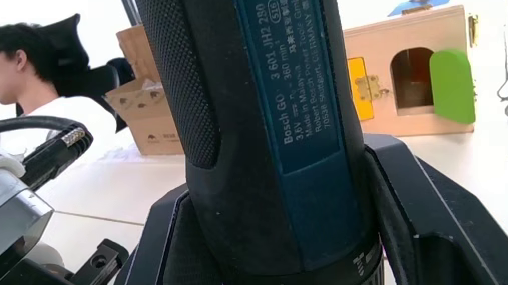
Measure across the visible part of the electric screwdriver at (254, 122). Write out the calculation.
Real size ≈ 3.3 cm
Opposite edges: (179, 136), (353, 104)
Size in the image = sqrt((353 - 179)^2 + (136 - 104)^2) = 177 px
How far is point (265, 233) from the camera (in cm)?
7.3
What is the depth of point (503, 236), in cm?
6.1
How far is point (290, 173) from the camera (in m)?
0.068
